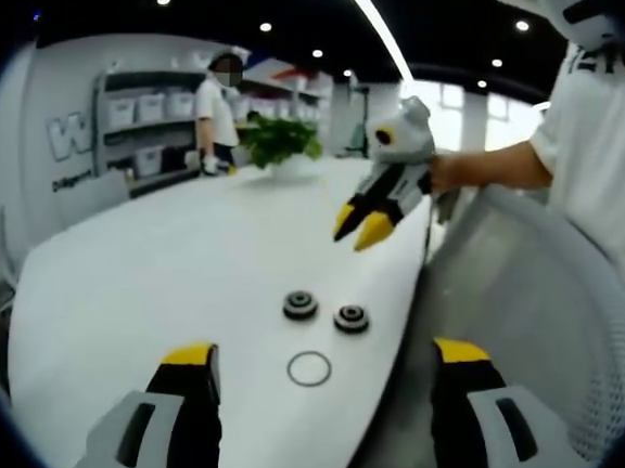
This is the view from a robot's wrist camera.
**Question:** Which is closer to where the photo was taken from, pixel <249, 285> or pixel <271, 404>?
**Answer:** Pixel <271, 404>

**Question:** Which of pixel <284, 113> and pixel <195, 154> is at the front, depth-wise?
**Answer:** Pixel <195, 154>

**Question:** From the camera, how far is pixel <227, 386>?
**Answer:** 7.1 inches

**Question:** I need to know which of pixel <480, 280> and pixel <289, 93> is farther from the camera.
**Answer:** Pixel <289, 93>

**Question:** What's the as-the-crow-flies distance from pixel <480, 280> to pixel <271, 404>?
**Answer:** 10.3 inches

